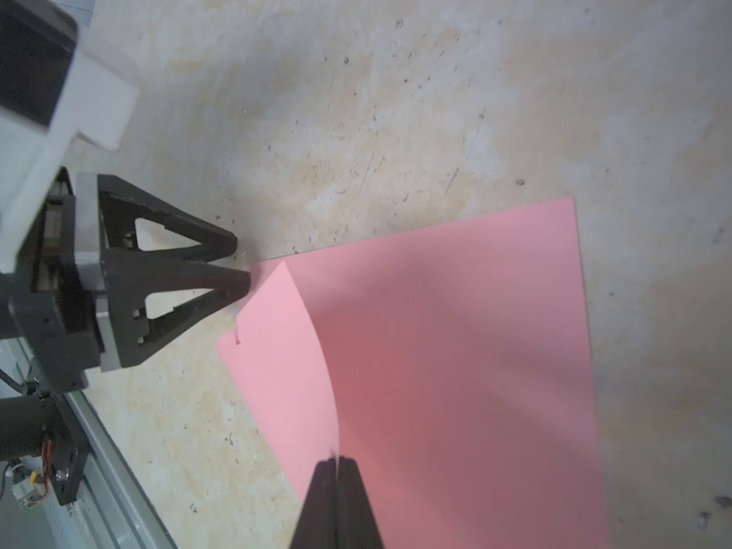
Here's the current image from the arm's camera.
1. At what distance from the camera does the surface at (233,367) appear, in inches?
7.9 inches
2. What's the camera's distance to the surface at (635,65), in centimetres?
12.3 centimetres
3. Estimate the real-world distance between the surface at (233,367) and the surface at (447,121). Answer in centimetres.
18.7 centimetres
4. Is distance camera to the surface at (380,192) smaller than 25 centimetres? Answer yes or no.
yes
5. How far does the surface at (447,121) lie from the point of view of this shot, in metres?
0.153 metres
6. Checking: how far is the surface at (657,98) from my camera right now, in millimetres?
118 millimetres
